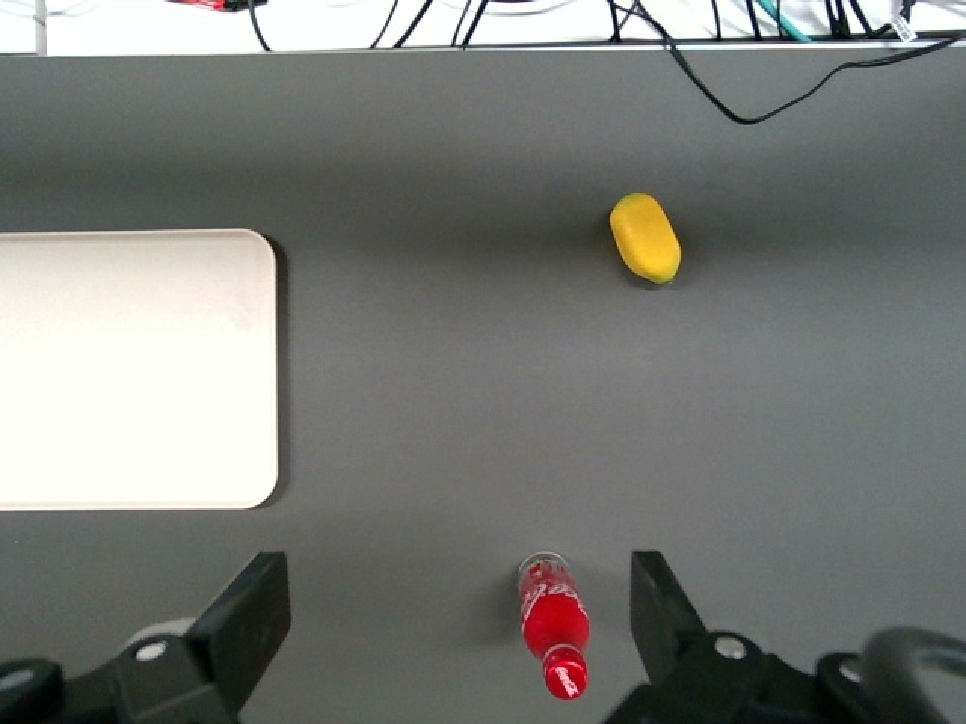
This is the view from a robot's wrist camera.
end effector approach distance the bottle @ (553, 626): 24.2 centimetres
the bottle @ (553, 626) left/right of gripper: right
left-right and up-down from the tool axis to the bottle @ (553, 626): right 5.4 centimetres / down 16.9 centimetres
